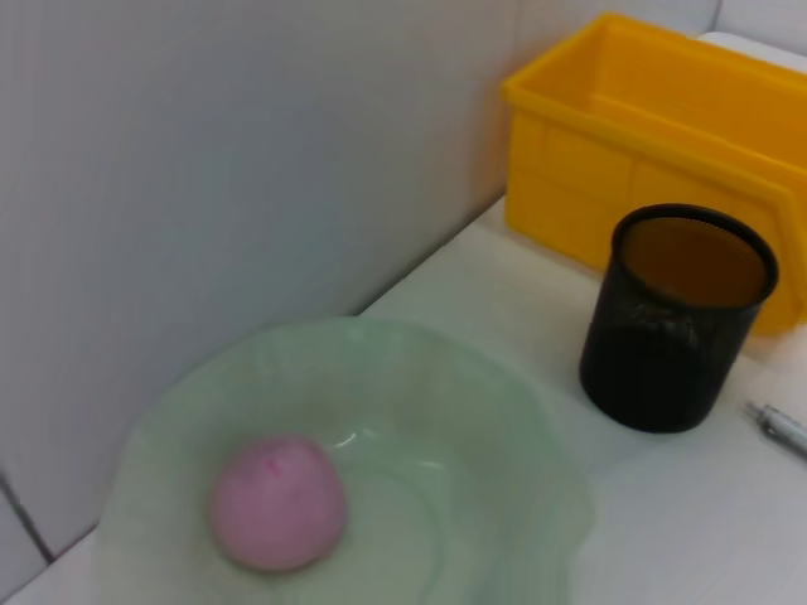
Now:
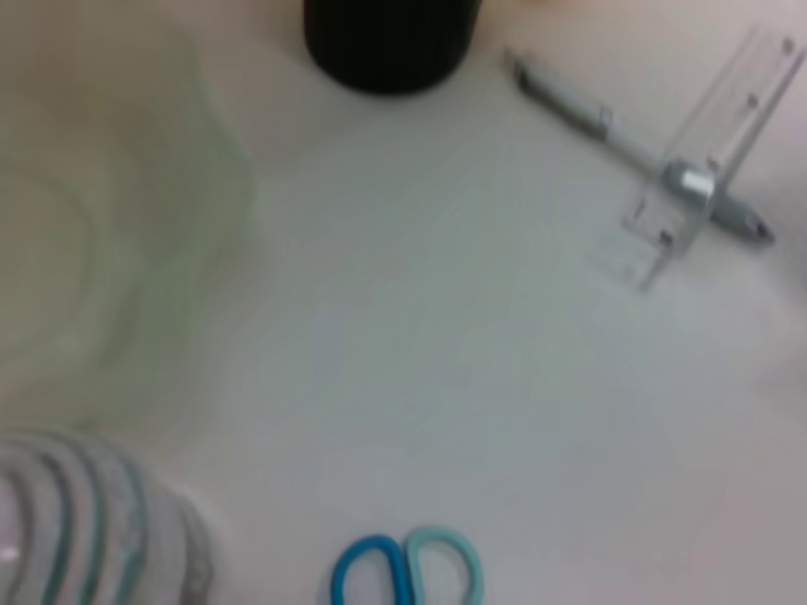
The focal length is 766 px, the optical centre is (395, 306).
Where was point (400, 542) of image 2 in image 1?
out of view
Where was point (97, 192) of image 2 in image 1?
[440, 496]
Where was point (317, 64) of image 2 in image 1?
[594, 406]
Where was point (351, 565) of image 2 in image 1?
out of view
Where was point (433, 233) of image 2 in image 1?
[712, 549]
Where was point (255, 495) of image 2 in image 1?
out of view
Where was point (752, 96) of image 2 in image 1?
out of view
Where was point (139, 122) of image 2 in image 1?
[484, 445]
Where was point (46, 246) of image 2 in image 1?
[403, 537]
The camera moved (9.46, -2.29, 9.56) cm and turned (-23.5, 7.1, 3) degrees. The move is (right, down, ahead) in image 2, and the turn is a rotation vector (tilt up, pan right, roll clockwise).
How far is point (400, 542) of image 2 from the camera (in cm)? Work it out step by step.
Match in image 1: out of view, so can't triangulate
Depth ~ 27.9 cm
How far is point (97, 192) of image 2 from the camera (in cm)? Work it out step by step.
Match in image 1: (440, 496)
Lens distortion: small
With the camera's turn undone = (440, 496) rotated by (23.5, -7.1, -3) degrees = (345, 177)
Disparity in x = 345 - 97 = 248 px
Pixels from centre = 345 - 395 = -50 px
Depth = (focal length * move right - pixels from centre * move ahead) / disparity = (766 * 9.46 - (-50) * 9.56) / 248 = (7246.36 - (-478)) / 248 = 7724.36 / 248 = 31.1 cm
